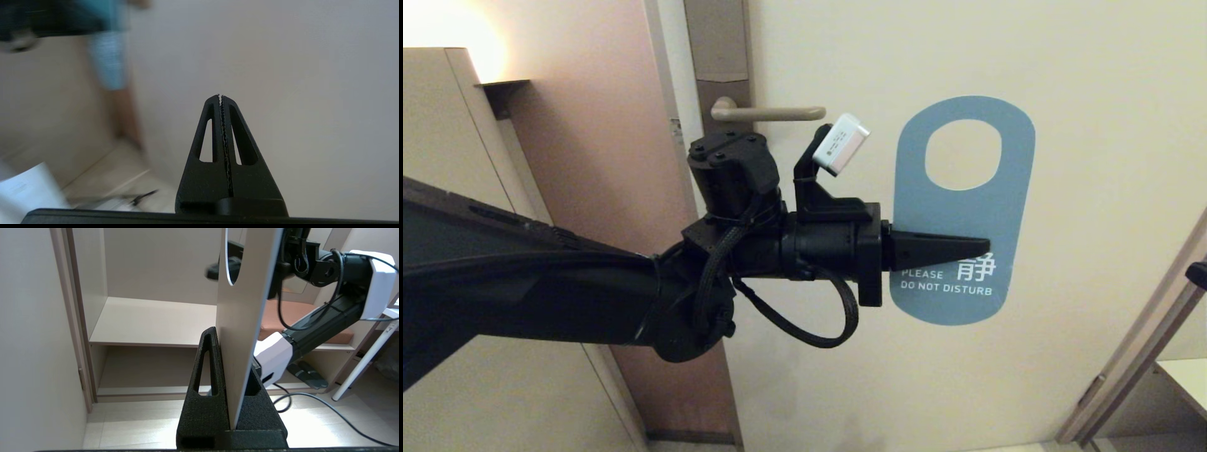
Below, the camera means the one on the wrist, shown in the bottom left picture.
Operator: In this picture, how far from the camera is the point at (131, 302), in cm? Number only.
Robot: 115.9
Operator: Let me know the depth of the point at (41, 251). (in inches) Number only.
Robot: 20.4
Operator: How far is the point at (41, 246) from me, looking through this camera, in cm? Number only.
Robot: 51.8
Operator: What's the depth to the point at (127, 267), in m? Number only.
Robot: 1.086
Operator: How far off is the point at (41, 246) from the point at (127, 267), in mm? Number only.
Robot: 590
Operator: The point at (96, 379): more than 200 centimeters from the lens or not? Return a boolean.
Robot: False
